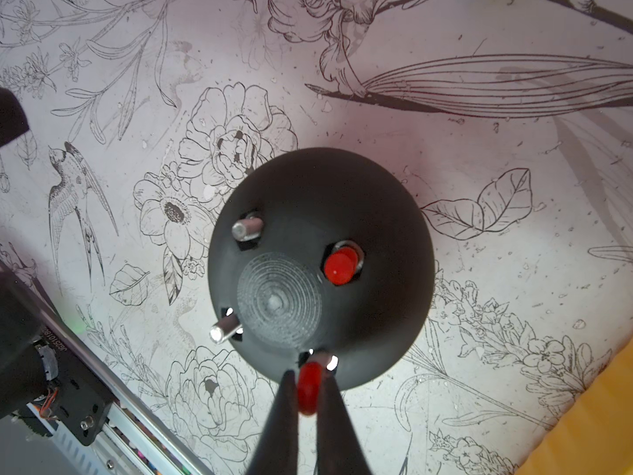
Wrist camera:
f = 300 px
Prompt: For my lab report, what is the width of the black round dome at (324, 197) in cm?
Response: 10

